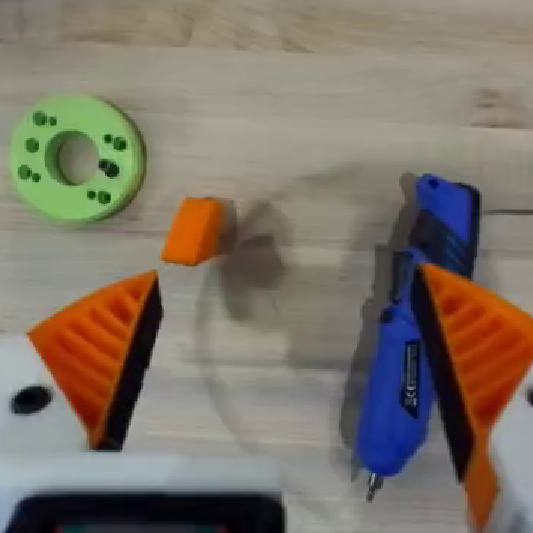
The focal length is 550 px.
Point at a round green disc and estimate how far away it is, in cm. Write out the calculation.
Pixel: (65, 117)
Edge pixels: (11, 158), (143, 158)
Apparent size = 143 - 11 = 132 px
Physical size ≈ 9.0 cm
Distance = focal length · physical size / apparent size = 550 · 9.0 / 132 = 37.5 cm
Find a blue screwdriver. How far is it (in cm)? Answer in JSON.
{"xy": [442, 240], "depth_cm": 35.7}
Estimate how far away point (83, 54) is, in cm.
39.1
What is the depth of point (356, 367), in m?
0.400
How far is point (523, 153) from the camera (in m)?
0.389
